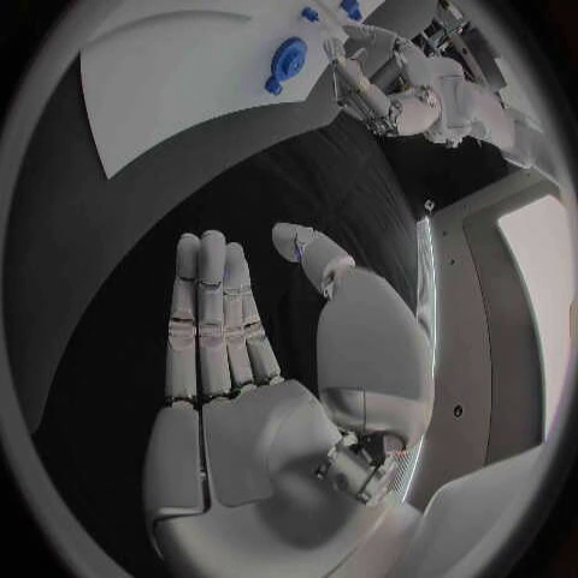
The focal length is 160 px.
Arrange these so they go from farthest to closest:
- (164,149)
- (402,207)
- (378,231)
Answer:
(402,207), (378,231), (164,149)

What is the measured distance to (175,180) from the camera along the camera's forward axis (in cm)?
19.4

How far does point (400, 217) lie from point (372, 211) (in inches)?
28.23

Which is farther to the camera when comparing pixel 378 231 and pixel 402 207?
pixel 402 207

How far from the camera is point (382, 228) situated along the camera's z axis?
118.6 cm

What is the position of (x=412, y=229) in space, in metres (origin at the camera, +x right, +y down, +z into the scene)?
(1.688, -0.614, 1.702)

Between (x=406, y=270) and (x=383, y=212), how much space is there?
20.87 inches

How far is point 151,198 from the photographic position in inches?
6.76

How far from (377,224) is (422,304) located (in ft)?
2.98

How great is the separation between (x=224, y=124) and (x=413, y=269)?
6.653 ft

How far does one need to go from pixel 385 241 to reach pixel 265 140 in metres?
1.23

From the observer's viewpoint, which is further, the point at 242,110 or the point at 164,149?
the point at 242,110

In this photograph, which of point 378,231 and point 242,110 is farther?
point 378,231

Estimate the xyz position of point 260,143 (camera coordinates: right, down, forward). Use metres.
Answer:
(-0.060, -0.286, 0.341)

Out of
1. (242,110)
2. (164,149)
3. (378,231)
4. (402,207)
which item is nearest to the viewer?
(164,149)

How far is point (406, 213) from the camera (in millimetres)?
1668

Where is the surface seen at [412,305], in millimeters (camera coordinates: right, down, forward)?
(1281, 145, 1328)

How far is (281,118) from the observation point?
0.30m

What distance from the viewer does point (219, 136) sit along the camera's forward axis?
204 mm

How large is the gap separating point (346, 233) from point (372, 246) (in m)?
0.30

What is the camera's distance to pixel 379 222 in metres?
1.18

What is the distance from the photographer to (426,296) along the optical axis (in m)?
1.32

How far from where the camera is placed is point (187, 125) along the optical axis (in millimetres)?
135
